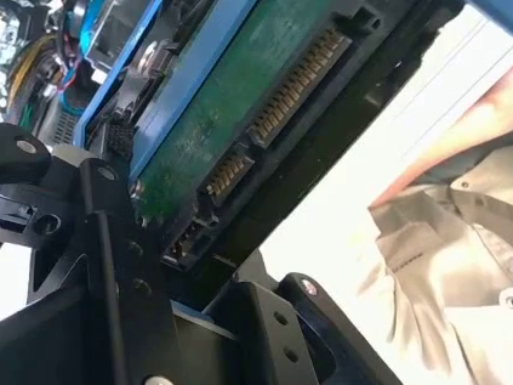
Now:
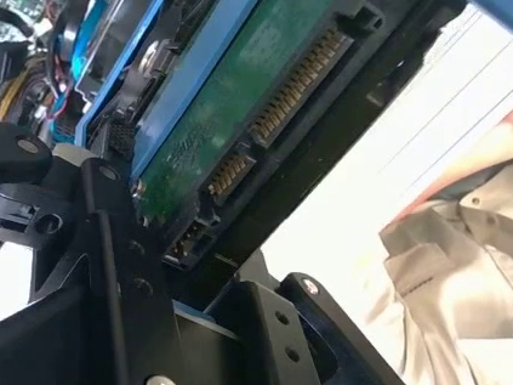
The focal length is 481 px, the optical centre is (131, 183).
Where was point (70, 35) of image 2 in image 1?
[80, 11]
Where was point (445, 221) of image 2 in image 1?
[436, 203]
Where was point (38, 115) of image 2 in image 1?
[46, 94]
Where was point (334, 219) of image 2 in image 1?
[326, 194]
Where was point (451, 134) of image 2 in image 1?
[435, 110]
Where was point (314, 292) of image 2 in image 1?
on the gripper
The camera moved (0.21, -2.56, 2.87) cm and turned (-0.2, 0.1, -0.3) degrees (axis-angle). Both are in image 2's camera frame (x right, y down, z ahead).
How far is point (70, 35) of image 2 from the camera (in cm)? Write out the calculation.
Same point in image 1: (80, 11)
Lens distortion: small
Corrected for the turn = (80, 11) rotated by (0.2, -0.1, 0.3) degrees = (80, 9)
Parallax in y = 9 - 35 = -26 px
Pixels from centre = 9 - 183 = -174 px
Depth = (focal length · move down - pixels from centre · move ahead) / parallax = (481 · (-2.56) - (-174) · 2.87) / (-26) = (-1231.36 - (-499.38)) / (-26) = -731.98 / (-26) = 28.2 cm
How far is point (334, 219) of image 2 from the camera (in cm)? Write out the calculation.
Same point in image 1: (326, 194)
Lens distortion: small
Corrected for the turn = (326, 194) rotated by (0.2, -0.1, 0.3) degrees = (325, 193)
Parallax in y = 193 - 219 = -26 px
Pixels from centre = 193 - 183 = 10 px
Depth = (focal length · move down - pixels from centre · move ahead) / parallax = (481 · (-2.56) - 10 · 2.87) / (-26) = (-1231.36 - 28.7) / (-26) = -1260.06 / (-26) = 48.5 cm
